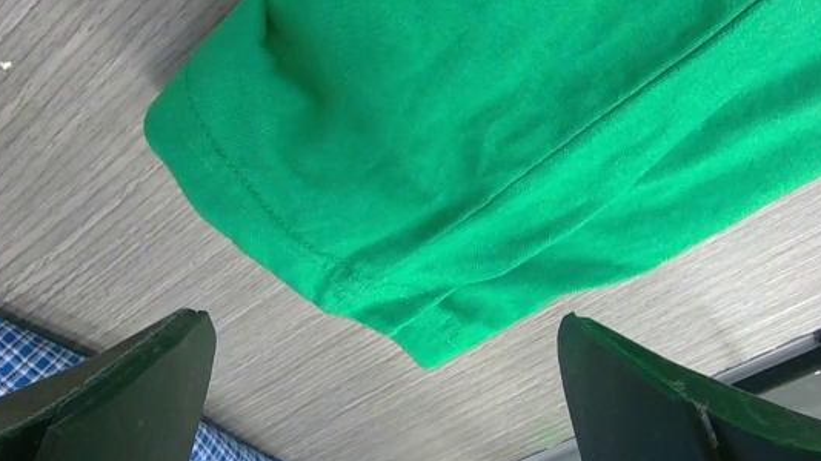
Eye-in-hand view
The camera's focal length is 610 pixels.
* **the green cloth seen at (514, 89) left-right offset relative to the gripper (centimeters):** 3.3 to the right
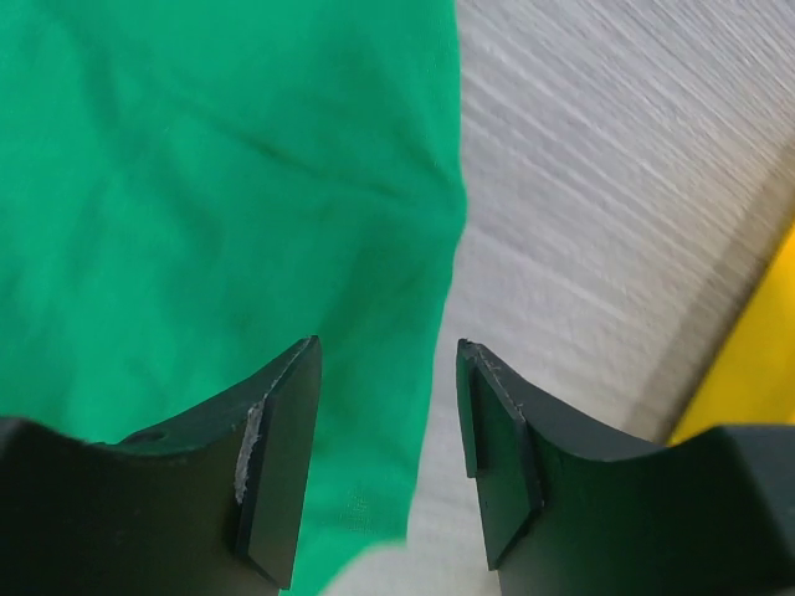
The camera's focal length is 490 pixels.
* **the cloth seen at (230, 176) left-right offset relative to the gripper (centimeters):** 5.1 to the left
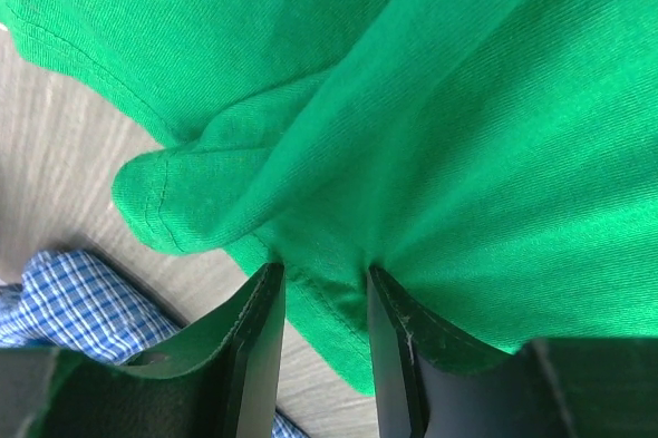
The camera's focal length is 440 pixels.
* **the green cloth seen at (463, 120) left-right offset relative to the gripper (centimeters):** 3.6 to the right
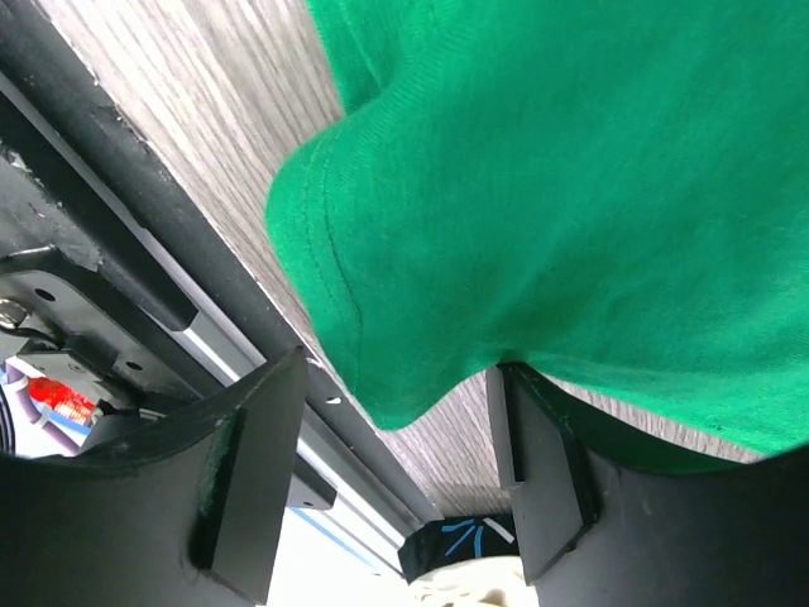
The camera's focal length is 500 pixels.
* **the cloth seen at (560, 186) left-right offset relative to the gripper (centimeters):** 3.2 to the right
